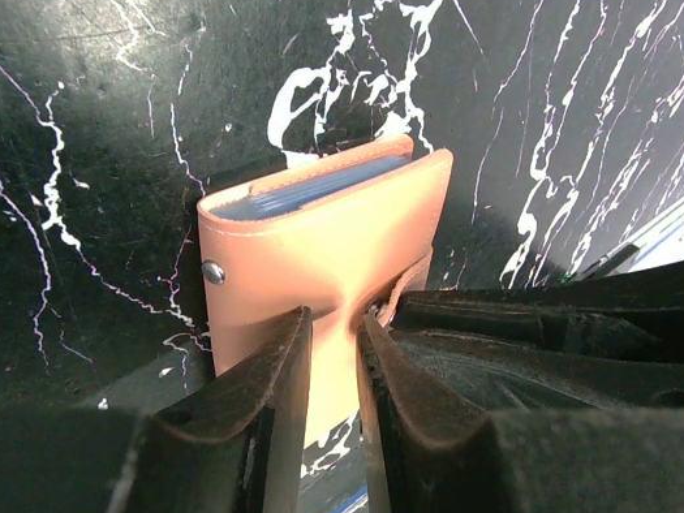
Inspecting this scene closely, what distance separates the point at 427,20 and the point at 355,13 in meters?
0.027

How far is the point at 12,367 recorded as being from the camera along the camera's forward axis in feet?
0.361

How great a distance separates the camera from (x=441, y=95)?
0.159 meters

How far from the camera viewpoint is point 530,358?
14.0cm

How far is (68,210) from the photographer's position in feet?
0.326

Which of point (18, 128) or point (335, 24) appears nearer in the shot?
point (18, 128)

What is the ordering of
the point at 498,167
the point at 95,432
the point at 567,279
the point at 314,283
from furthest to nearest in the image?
the point at 567,279 → the point at 498,167 → the point at 314,283 → the point at 95,432

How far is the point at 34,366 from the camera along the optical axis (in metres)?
0.114

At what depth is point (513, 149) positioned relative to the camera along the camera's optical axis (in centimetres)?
21.2

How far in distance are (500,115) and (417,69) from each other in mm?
58

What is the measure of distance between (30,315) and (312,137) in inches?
3.03

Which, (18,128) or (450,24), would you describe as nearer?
(18,128)

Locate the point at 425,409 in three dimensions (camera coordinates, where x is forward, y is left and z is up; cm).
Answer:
(7.8, -1.3, -2.3)

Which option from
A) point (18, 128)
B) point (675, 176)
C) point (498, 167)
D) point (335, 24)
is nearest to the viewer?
point (18, 128)

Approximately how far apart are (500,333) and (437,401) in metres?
0.080

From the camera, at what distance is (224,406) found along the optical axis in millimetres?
79

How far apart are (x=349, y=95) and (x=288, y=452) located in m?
0.088

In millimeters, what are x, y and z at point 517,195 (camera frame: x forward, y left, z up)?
(241, -83, 28)

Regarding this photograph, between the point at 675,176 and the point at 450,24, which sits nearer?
the point at 450,24

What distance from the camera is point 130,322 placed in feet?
0.411

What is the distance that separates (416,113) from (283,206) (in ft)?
0.193

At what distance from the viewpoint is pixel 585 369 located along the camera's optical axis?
13.2 centimetres

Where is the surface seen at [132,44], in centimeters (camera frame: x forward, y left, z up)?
(9.1, 3.8, 3.8)
